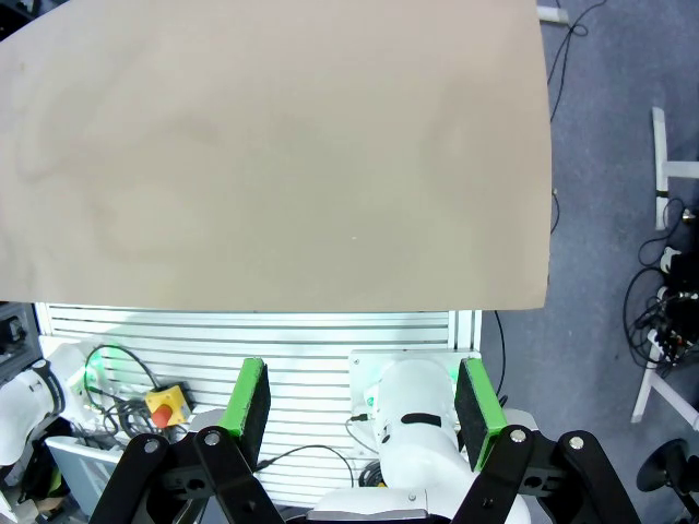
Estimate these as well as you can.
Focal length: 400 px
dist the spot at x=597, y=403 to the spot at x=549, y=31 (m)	1.57
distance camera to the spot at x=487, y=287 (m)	0.53
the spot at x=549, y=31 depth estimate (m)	1.17
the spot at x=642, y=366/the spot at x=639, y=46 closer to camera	spot at x=639, y=46
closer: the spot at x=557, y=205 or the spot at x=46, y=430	spot at x=557, y=205
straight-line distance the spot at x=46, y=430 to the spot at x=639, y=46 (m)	3.37
